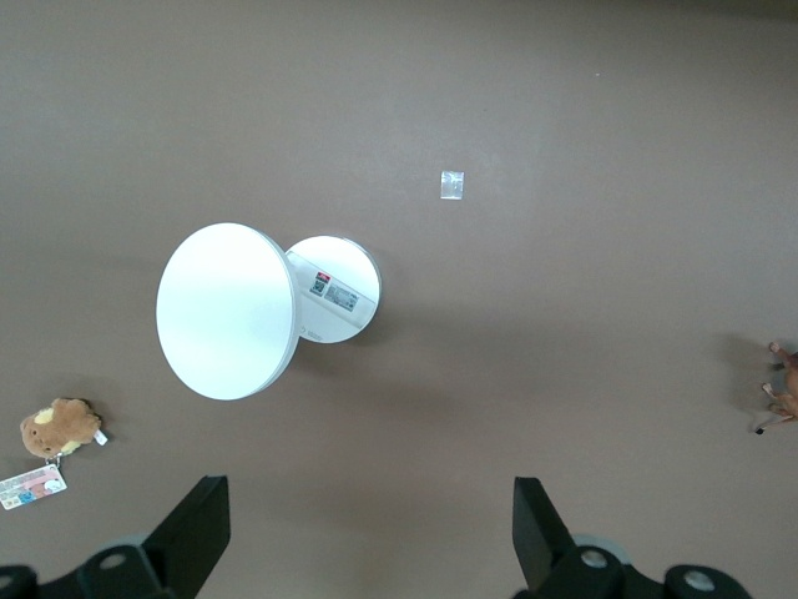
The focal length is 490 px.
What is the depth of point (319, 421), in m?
0.582
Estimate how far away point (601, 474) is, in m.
0.585
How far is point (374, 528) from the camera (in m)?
0.603
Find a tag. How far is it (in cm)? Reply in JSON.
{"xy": [40, 483], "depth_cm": 59.6}
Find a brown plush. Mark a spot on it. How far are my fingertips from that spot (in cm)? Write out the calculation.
Where the fingertips would meet: at (372, 487), depth ~ 16.4 cm
Brown plush: at (62, 427), depth ~ 55.3 cm
Forward = object depth - fingertip depth = 55.3 - 16.4 = 38.9 cm
Right of the fingertips ~ -38.2 cm
Down from the fingertips ~ 7.9 cm
Straight-line distance = sqrt(forward**2 + right**2 + down**2) = sqrt(38.9**2 + (-38.2)**2 + 7.9**2) = 55.1 cm
